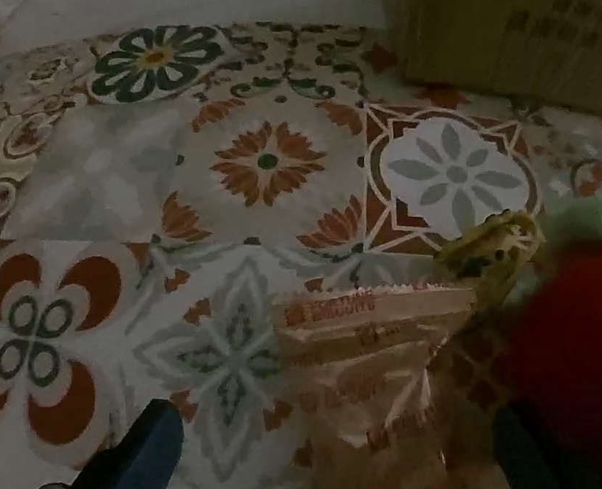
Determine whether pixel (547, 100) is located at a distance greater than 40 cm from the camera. no
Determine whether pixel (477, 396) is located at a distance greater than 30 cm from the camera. no
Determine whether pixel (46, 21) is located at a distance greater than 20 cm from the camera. yes
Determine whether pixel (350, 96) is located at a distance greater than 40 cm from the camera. no
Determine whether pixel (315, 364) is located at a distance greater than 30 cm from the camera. no
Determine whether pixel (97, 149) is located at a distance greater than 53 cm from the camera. no
